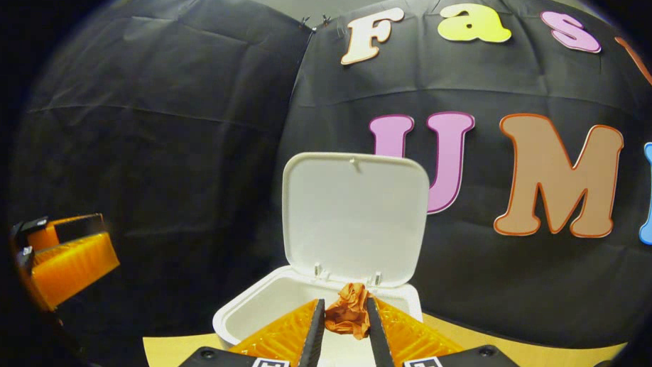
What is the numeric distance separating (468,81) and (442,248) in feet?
1.733

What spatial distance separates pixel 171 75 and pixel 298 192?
1050 mm

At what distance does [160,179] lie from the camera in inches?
32.51

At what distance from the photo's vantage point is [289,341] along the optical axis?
0.084m

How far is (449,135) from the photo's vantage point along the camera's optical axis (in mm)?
535

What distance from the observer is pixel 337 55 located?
0.825 metres

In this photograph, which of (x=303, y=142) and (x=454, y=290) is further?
(x=303, y=142)

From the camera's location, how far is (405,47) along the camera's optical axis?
1.996 ft

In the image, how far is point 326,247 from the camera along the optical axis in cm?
32.4

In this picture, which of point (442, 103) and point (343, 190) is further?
point (442, 103)

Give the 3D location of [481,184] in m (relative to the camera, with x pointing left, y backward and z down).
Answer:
(-0.385, -0.490, -0.011)

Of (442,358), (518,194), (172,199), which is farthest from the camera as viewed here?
(172,199)

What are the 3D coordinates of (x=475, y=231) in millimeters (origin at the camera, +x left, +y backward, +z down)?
(-379, -495, 124)

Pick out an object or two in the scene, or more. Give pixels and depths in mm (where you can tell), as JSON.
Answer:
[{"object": "open bin", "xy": [263, 311]}, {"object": "crumpled paper", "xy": [349, 313], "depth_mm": 127}]

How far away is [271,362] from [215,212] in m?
0.878

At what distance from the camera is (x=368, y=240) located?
304mm

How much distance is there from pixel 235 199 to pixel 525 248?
992 millimetres

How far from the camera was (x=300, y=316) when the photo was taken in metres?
0.114
